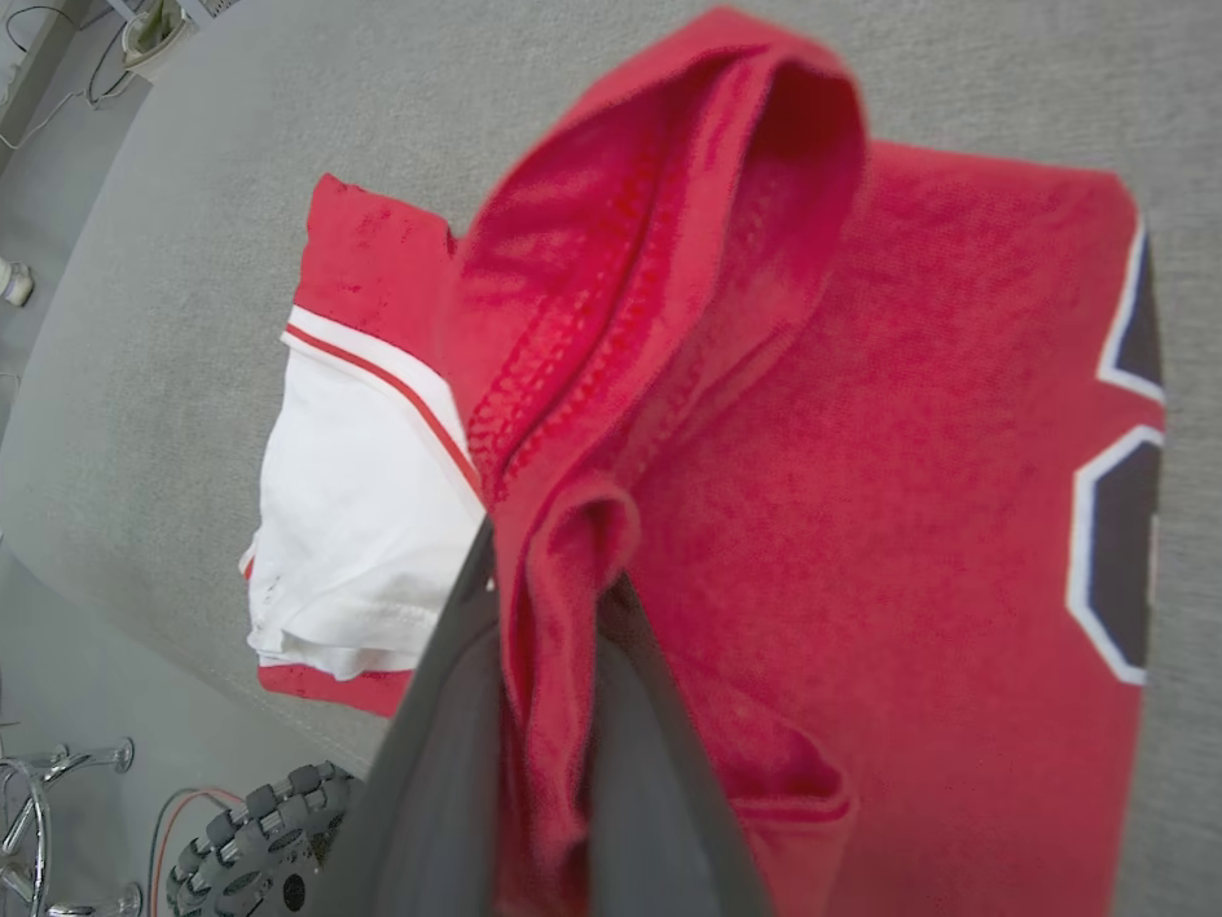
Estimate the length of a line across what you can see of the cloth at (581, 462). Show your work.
Physical size ≈ 25.4 cm
Opposite edges: (264, 462), (1163, 462)
Size in pixels = 1163 − 264 = 899 px
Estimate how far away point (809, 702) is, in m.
0.14
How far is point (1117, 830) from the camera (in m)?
0.12
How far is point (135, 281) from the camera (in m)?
0.42
